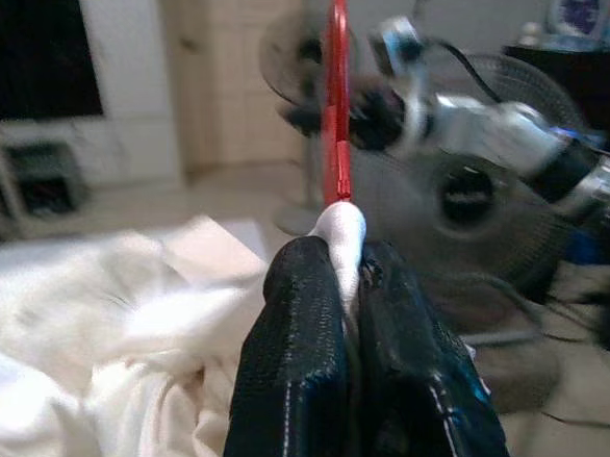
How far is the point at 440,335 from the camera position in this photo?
64 millimetres

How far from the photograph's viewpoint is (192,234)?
0.644 m

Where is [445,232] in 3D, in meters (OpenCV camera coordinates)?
(0.256, 0.008, 0.766)

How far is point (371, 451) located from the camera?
6.2cm

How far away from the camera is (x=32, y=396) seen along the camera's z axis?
10.25 inches

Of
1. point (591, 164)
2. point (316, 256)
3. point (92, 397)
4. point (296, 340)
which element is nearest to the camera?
point (296, 340)

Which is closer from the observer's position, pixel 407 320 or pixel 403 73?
pixel 407 320

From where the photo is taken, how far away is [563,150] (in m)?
0.386

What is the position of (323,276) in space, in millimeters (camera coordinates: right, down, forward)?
(3, 8, 74)

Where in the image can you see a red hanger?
[335,96]

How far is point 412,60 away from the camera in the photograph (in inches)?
15.47

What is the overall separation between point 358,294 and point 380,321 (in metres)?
0.011

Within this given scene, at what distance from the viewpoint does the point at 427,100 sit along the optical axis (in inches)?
15.65

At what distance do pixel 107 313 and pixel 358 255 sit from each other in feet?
1.195

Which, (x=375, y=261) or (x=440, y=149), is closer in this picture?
(x=375, y=261)

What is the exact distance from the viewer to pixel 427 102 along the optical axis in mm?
397

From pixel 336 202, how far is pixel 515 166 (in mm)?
372

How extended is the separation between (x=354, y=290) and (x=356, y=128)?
343 millimetres
